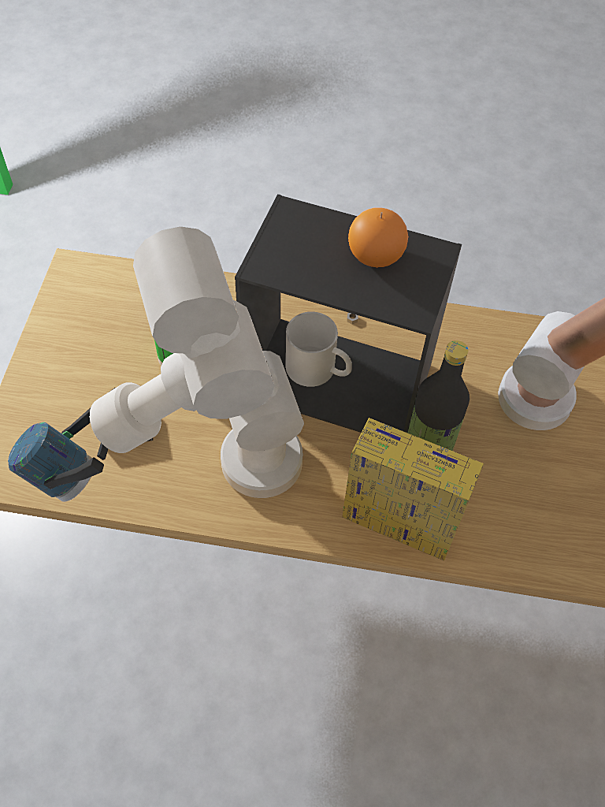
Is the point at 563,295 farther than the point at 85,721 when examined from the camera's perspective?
Yes

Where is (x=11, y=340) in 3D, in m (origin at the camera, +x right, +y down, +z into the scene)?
(-0.789, -0.172, 2.397)

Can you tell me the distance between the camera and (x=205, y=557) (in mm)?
2075

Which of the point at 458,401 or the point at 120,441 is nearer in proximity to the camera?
the point at 120,441

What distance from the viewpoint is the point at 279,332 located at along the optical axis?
62.00 inches

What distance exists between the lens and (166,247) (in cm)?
100.2

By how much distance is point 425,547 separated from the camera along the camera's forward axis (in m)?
1.345

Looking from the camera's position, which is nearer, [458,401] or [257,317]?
[458,401]

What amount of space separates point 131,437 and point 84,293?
56.7 cm

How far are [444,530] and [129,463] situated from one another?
51.7 cm

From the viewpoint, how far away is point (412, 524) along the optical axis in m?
1.305

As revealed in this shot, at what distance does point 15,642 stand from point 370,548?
3.272ft

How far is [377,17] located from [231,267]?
4.222 ft

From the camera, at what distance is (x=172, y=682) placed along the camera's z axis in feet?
6.296

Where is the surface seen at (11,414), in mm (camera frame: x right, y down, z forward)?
(-486, 19, 1477)

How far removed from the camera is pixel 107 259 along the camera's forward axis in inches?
65.50

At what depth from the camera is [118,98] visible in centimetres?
293.5
